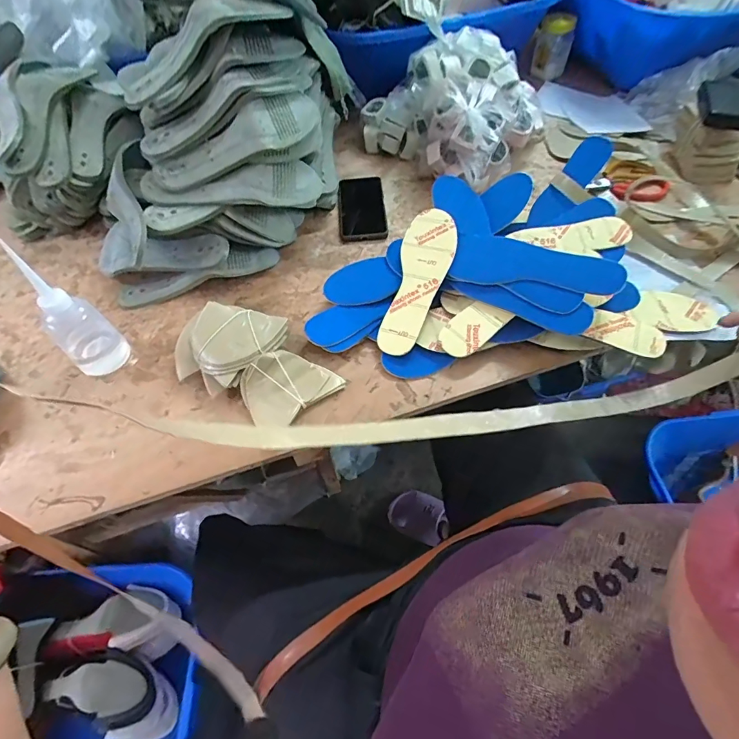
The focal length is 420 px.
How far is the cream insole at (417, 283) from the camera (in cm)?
55.2
